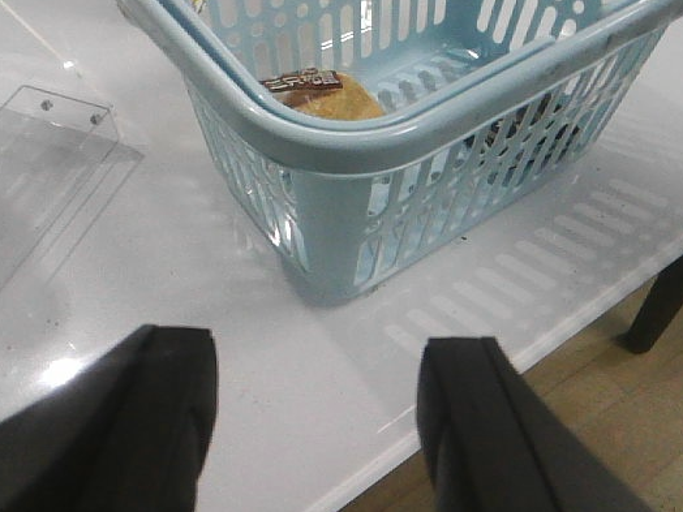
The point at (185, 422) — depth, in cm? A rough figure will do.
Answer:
9 cm
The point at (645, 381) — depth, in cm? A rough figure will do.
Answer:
127 cm
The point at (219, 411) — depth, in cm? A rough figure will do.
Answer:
38 cm
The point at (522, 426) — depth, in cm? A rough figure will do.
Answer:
9 cm
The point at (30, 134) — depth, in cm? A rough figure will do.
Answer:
50 cm
